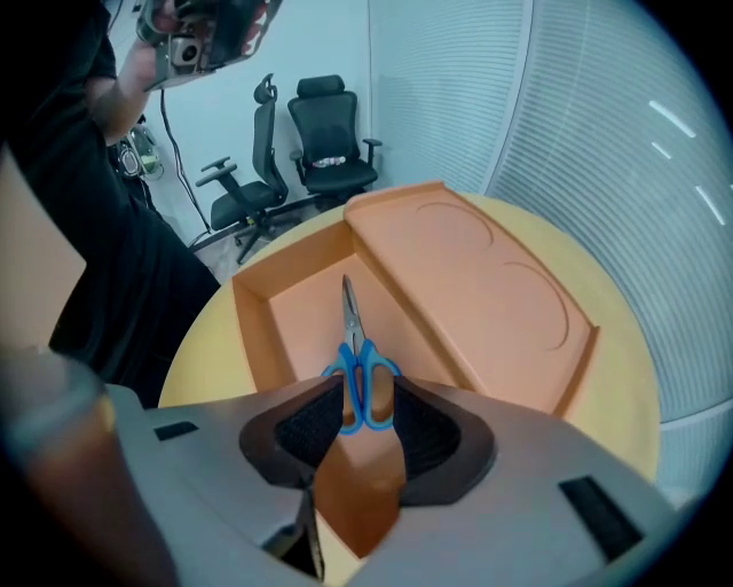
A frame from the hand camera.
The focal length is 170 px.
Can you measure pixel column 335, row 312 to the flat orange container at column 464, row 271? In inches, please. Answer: 5.1 in.
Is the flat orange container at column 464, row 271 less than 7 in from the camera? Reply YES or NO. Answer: YES.
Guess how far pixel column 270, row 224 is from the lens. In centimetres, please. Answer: 117.5 cm.
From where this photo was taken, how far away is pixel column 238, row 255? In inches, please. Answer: 47.7 in.
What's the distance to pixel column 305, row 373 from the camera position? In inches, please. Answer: 5.9 in.
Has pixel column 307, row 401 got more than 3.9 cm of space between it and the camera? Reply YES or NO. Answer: YES.
